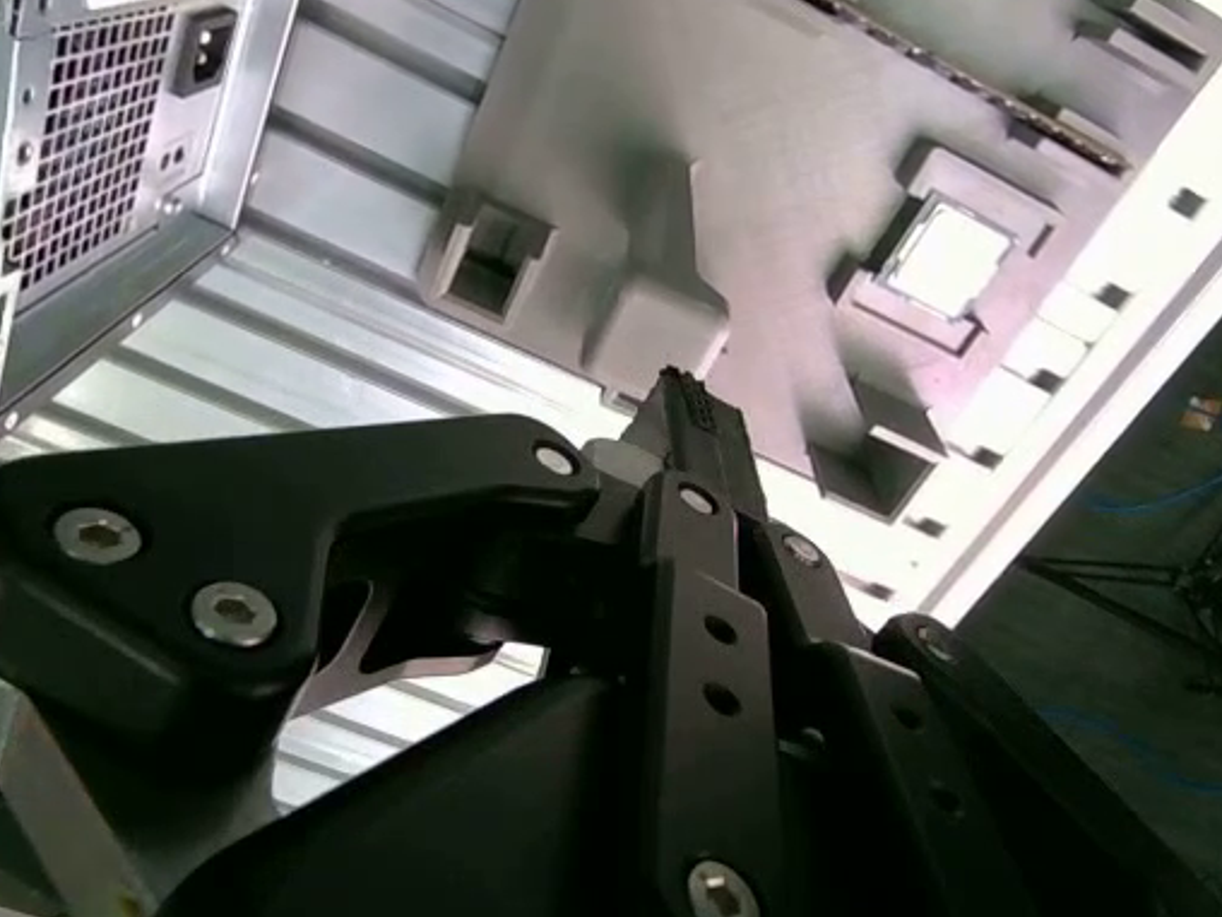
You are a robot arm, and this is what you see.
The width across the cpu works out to 3.5 centimeters.
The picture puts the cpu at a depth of 33.9 centimeters.
